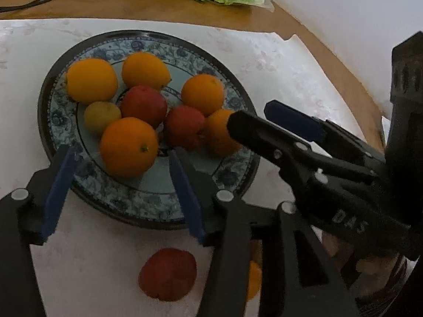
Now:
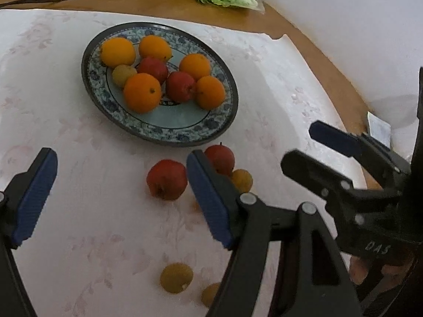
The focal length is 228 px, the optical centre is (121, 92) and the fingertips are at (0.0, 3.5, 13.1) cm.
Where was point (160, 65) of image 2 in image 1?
[155, 99]
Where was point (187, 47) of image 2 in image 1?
[189, 61]
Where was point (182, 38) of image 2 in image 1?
[181, 49]
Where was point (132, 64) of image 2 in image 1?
[113, 98]
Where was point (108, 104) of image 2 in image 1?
[79, 164]
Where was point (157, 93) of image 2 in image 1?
[152, 150]
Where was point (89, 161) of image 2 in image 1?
[56, 249]
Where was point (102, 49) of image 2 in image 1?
[69, 77]
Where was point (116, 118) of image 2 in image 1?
[90, 191]
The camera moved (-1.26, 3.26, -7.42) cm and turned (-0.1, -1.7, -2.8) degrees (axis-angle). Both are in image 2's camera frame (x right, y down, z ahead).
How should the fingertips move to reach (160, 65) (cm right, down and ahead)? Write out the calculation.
Match in image 1: (155, 99)
Lens distortion: small
Without the rotation = (155, 99) rotated by (0.1, 1.7, 2.8) degrees = (162, 100)
Parallax in y = 100 - 65 = 35 px
Pixels from centre = 100 - 92 = 8 px
Depth = (focal length * move down - pixels from centre * move ahead) / parallax = (228 * 3.26 - 8 * (-7.42)) / 35 = (743.28 - (-59.36)) / 35 = 802.64 / 35 = 22.9 cm
Right of the camera ≈ 4.1 cm
Down from the camera ≈ -2.8 cm
From the fingertips = (right, down, depth) - fingertips = (4.1, -2.8, 22.9) - (0.0, 3.5, 13.1) = (4.1, -6.3, 9.8) cm
Is that point where the fingertips would close? no
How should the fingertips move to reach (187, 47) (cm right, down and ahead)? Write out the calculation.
Match in image 1: (189, 61)
Lens distortion: too large to triangulate
Depth ≈ 28.6 cm
Right of the camera ≈ 8.8 cm
Down from the camera ≈ -6.0 cm
From the fingertips = (right, down, depth) - fingertips = (8.8, -6.0, 28.6) - (0.0, 3.5, 13.1) = (8.8, -9.5, 15.5) cm
Is that point where the fingertips would close? no
